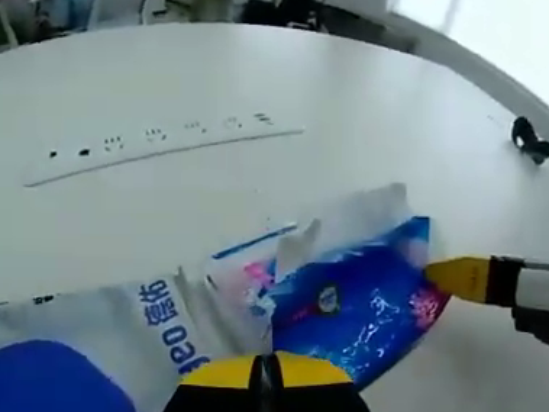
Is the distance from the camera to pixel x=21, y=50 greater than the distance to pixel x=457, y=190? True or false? true
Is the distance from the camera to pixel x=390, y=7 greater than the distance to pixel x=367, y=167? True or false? true
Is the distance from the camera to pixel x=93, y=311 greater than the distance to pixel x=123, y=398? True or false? true
